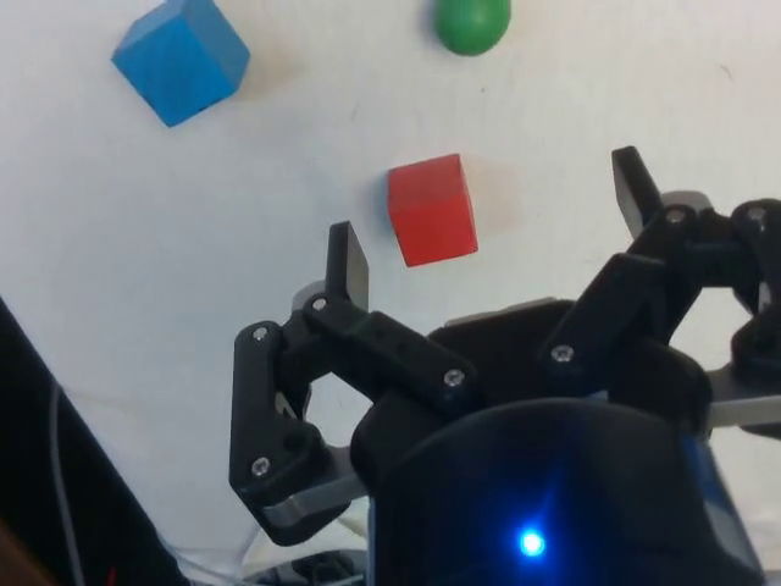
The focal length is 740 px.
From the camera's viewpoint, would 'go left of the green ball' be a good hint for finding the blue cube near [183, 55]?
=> yes
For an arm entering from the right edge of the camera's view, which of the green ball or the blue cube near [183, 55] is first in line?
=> the green ball
